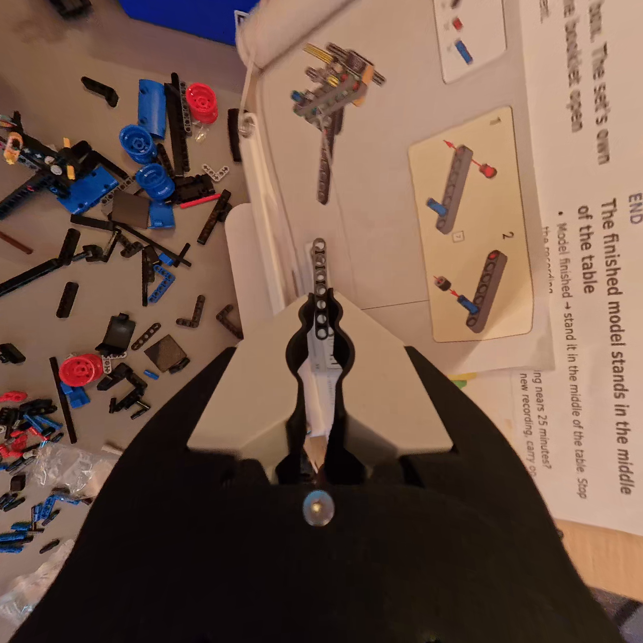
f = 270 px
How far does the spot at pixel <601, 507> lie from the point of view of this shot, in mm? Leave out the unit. 119
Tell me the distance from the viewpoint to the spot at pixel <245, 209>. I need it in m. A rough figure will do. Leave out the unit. 0.33
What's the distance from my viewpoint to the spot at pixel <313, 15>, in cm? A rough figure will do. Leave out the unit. 14
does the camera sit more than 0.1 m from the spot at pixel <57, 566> yes
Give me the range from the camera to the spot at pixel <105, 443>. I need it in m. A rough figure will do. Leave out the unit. 0.30
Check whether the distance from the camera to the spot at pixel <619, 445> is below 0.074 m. no
